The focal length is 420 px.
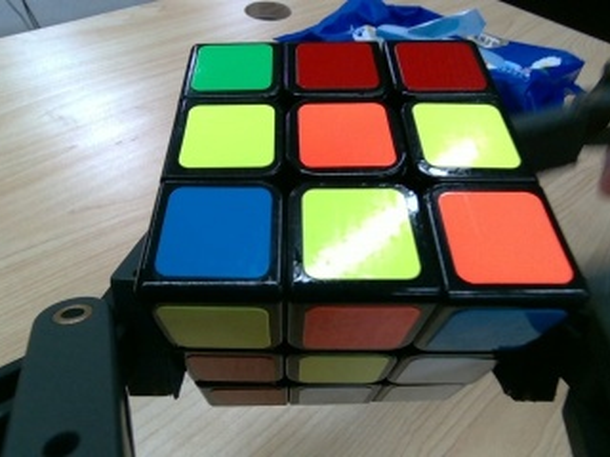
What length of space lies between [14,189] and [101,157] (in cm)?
5.5

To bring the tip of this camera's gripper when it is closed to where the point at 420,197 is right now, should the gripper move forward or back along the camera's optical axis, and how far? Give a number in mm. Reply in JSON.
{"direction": "back", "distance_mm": 45}

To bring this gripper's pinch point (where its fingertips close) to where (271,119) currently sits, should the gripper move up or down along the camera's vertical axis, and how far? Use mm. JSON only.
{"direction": "up", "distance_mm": 22}

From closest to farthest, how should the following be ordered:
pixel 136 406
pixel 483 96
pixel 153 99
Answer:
1. pixel 483 96
2. pixel 136 406
3. pixel 153 99

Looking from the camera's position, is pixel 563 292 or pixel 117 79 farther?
pixel 117 79

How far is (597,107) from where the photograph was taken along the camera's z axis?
14.2 cm

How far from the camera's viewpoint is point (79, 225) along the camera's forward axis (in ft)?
0.744

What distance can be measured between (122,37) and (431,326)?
40.8 cm

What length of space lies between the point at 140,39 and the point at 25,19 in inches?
46.50

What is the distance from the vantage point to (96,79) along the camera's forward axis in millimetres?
323

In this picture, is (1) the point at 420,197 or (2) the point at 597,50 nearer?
(1) the point at 420,197

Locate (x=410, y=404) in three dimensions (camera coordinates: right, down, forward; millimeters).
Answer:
(45, 76, 181)

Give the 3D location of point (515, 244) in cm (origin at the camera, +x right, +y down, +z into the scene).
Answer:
(3.1, 0.2, 6.3)

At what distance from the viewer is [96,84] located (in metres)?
0.318

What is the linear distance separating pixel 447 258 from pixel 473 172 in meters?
0.018

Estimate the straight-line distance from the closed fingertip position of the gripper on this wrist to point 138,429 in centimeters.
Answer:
11.8

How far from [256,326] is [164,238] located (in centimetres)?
2.0

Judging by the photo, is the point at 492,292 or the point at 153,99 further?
the point at 153,99

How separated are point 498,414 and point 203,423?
126mm

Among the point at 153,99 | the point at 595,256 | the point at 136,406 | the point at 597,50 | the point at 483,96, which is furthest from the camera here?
the point at 597,50

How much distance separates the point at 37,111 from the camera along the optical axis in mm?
290

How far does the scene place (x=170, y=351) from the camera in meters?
0.076

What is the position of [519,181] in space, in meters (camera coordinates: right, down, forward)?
(0.035, -0.008, 0.069)

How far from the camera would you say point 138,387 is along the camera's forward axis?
79 millimetres

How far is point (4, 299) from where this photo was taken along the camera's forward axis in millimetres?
193

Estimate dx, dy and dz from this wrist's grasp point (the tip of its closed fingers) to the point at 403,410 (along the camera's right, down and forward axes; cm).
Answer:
(3.8, 7.6, 6.7)

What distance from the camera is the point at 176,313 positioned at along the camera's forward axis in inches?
2.39
